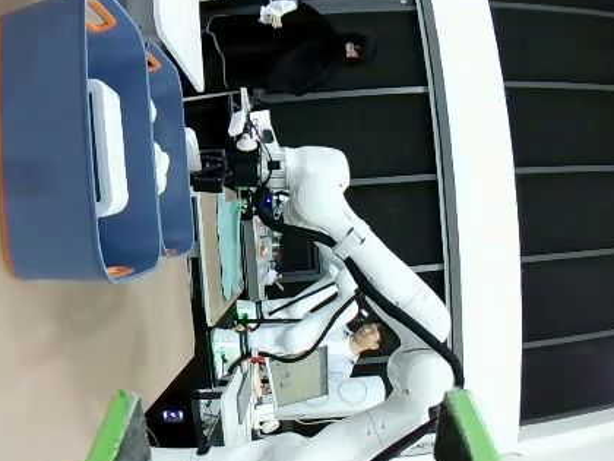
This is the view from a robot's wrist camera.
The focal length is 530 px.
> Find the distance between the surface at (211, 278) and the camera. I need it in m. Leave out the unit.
2.221
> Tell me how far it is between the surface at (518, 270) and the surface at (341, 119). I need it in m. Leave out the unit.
2.094
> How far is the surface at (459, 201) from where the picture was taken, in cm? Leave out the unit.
439.9
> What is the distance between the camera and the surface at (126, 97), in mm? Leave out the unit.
603
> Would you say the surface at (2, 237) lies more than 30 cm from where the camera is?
yep
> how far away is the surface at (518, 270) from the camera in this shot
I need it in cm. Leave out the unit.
433.1
